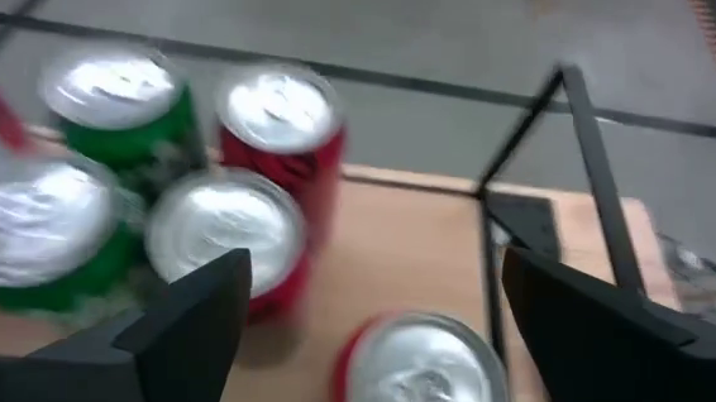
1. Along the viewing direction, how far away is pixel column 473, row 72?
I'd say 5.7 feet.
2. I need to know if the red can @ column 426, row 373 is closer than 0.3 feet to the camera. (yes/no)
no
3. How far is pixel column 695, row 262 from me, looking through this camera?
It's 4.6 feet away.
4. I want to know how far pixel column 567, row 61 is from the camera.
Looks like 6.1 feet.
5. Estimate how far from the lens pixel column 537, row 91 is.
It's roughly 5.7 feet from the lens.
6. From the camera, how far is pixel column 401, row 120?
The depth is 5.1 feet.
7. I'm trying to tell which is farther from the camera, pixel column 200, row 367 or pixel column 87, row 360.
It would be pixel column 200, row 367.
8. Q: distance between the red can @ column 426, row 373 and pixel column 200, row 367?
Looks like 0.3 feet.
